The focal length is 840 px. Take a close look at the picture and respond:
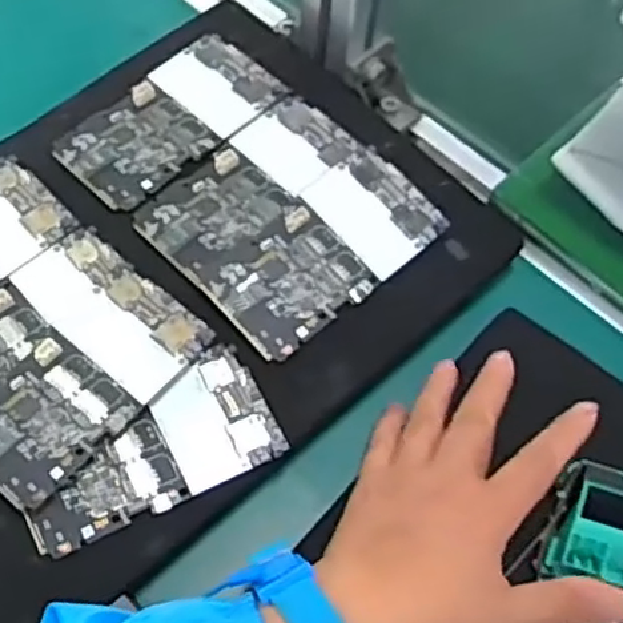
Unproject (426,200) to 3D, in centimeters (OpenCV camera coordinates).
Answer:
(6.2, -5.9, 49.5)

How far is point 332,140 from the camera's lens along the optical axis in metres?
0.511

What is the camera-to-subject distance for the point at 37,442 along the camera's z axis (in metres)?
0.393

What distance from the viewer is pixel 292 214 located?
0.471 meters

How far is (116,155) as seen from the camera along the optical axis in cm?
49.2

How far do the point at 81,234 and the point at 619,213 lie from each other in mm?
297

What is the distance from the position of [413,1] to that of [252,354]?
0.413 m

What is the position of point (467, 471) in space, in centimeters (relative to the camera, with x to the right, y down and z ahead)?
(7.2, 7.6, 39.7)

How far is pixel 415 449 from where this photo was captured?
1.356 ft

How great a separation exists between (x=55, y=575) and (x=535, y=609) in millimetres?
219

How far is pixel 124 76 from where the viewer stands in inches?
20.48

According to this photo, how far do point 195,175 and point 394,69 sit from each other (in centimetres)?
15.4

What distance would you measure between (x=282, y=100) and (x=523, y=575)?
0.301 metres

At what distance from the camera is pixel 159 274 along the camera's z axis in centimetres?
45.2

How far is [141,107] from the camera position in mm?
512

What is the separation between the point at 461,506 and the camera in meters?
0.384

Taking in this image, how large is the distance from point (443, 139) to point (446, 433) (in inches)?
9.02

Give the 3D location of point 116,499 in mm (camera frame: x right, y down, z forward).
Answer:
(-95, 92, 396)
